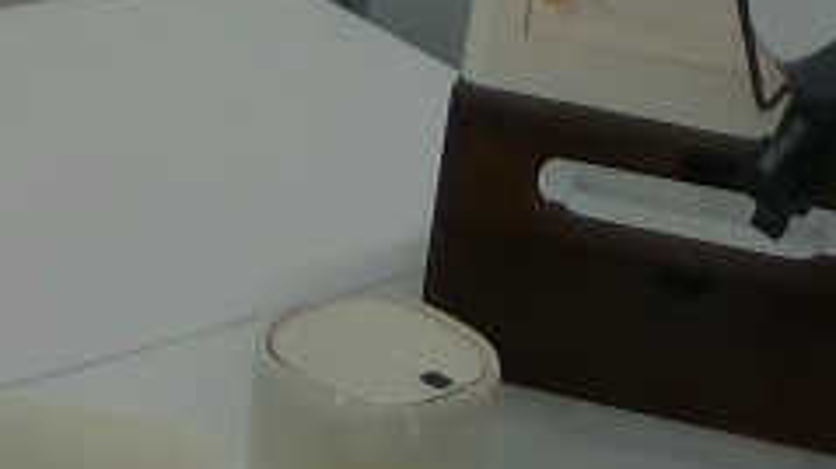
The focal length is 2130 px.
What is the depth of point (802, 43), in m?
0.994
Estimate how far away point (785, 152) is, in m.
1.205
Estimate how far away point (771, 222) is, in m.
1.291
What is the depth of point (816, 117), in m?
1.196
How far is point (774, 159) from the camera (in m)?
1.205
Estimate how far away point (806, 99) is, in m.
1.193
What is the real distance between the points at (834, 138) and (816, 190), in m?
0.083
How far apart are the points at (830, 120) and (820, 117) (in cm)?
1.5
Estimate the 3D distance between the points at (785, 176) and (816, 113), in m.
0.038
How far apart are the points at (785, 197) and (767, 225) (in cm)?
6.1
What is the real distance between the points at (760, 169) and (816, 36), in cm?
23.3
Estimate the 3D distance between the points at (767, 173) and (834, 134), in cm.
4.6
